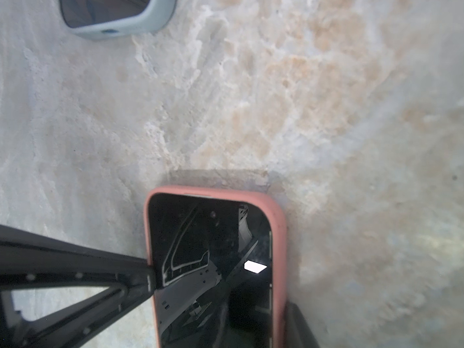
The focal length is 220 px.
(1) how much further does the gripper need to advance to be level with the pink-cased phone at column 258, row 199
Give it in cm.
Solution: 1.1 cm
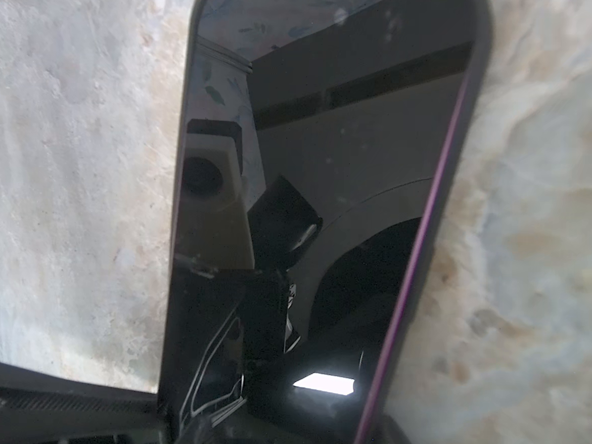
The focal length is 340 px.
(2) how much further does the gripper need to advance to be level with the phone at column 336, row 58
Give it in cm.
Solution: 2.5 cm
